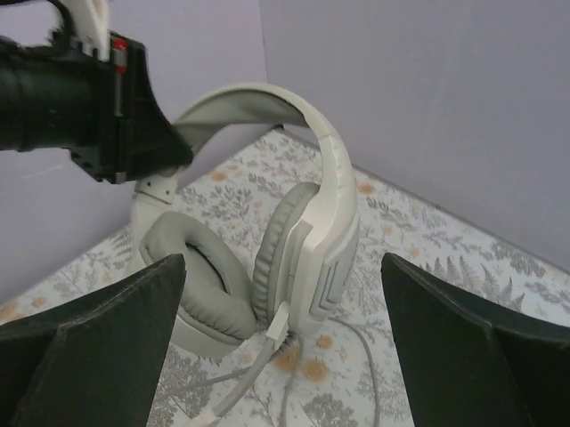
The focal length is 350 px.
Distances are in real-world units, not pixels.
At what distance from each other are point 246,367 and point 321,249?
29.9 centimetres

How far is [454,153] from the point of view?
1.865ft

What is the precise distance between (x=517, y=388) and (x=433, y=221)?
22.82 inches

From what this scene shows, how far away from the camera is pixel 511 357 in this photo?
63 mm

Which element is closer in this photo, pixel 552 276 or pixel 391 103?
pixel 552 276

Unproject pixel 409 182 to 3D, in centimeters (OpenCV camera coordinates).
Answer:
(23.7, -6.6, 66.8)

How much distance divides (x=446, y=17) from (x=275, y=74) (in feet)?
1.24

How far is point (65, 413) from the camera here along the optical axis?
7.1cm

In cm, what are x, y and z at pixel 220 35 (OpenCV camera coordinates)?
(-11.9, -33.6, 63.9)

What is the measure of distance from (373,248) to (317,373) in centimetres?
21.9

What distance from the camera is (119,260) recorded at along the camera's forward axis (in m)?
0.58

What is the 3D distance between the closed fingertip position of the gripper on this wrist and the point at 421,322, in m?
0.06

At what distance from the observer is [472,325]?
0.08m

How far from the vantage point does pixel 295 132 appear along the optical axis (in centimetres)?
80.5

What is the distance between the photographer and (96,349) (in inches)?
3.16

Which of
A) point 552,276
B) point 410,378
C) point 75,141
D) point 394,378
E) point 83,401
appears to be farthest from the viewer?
point 552,276

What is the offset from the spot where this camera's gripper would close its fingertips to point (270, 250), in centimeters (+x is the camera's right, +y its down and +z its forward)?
(-0.9, 0.3, 8.4)

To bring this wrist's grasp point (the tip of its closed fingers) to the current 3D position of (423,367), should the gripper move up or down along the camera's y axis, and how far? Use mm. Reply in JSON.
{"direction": "down", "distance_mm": 26}

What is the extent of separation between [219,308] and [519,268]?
0.50 metres

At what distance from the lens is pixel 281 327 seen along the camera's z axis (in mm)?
232

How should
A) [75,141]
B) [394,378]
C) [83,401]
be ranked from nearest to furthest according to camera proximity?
[83,401], [75,141], [394,378]

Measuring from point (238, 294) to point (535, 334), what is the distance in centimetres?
22.9

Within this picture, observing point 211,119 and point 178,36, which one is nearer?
point 211,119

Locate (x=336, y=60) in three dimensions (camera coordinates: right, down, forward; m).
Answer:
(0.092, -0.284, 0.628)

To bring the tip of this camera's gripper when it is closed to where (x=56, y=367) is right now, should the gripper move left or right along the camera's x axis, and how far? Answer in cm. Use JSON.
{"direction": "left", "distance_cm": 4.3}

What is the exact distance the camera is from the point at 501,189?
21.45 inches
